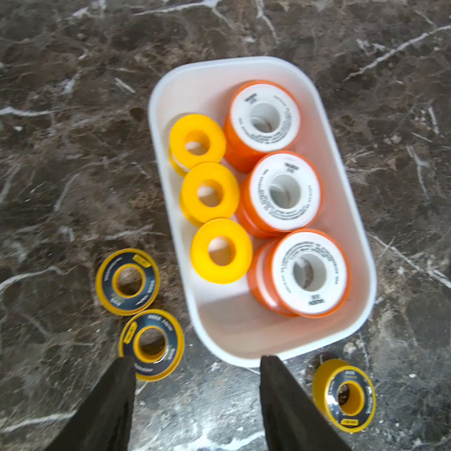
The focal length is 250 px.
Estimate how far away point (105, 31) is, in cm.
29.5
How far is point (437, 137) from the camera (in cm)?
34.0
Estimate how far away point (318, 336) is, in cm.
20.4
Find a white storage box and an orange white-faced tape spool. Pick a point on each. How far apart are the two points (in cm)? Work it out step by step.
White storage box: at (242, 332), depth ≈ 24.1 cm
Orange white-faced tape spool: at (262, 124), depth ≈ 26.0 cm
Gap in the image plane ≈ 19.4 cm
Depth gap = 26.0 - 24.1 = 1.9 cm
Total distance = √(gap in the image plane² + depth gap²) = √(19.4² + 1.9²) = 19.5 cm
